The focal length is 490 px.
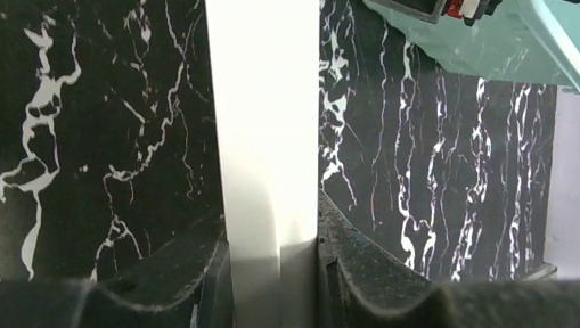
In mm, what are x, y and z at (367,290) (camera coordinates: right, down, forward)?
(11, 18, 72)

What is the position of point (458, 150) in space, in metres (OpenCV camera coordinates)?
(0.185, -0.015, 0.542)

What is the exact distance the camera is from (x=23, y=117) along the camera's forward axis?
9.32 inches

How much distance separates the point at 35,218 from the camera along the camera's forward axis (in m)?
0.248

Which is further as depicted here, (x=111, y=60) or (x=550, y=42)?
(x=550, y=42)

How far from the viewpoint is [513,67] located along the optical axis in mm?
413

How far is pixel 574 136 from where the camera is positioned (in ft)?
2.404

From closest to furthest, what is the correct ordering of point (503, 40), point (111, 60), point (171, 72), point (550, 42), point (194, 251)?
point (194, 251) < point (111, 60) < point (171, 72) < point (550, 42) < point (503, 40)

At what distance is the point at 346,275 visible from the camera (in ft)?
0.266

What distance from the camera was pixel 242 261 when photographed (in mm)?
103

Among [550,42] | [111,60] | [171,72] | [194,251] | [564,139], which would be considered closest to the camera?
[194,251]

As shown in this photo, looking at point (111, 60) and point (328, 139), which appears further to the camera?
point (328, 139)

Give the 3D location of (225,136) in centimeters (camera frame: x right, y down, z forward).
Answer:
(-1.2, -0.5, 9.2)

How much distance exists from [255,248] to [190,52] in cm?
21.8

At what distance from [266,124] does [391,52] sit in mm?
368

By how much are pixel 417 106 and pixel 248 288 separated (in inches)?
15.79

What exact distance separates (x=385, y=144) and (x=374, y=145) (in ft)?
0.058

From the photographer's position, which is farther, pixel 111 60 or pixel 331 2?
pixel 331 2

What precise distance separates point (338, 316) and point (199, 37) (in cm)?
24.8

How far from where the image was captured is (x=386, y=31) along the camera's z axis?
0.425 m

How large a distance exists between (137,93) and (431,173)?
33.0 centimetres

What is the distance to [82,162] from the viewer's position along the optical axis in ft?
0.854

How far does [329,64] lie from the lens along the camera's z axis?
0.381m
